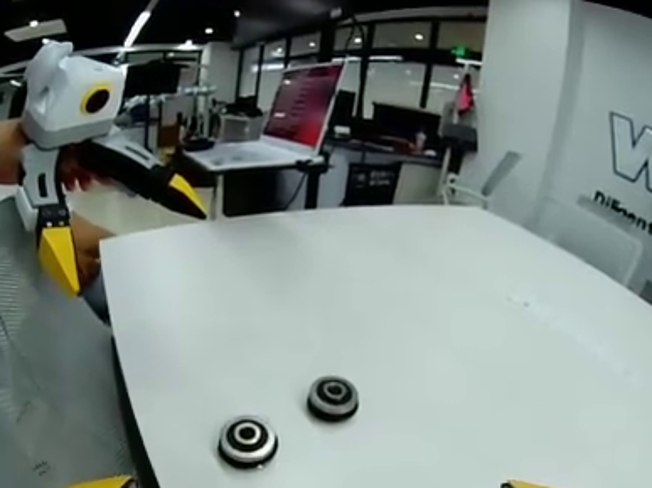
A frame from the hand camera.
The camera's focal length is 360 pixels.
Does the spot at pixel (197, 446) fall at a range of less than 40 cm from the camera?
yes

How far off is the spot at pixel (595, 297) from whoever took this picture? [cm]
The spot at pixel (595, 297) sits about 66.6 cm away.

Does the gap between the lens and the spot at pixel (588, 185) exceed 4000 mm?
no

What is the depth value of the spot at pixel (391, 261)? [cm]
It's about 60.8 cm away.

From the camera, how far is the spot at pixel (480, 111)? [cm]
Depth: 221.2 cm.

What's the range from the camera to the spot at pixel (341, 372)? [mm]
The camera is 330 mm from the spot at pixel (341, 372).

